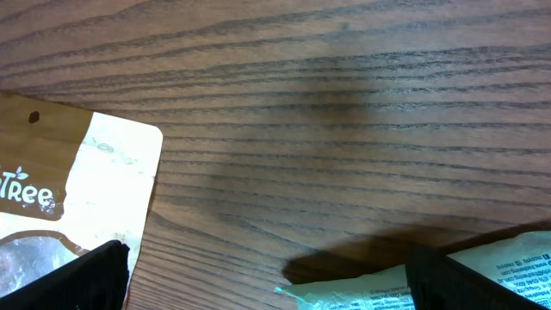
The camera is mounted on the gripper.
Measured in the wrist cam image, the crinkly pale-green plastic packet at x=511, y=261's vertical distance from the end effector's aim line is 0.3 inches down.
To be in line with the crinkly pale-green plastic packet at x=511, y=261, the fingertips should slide 3.5 inches right.
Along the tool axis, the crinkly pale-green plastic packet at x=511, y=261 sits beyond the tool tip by 0.2 inches.
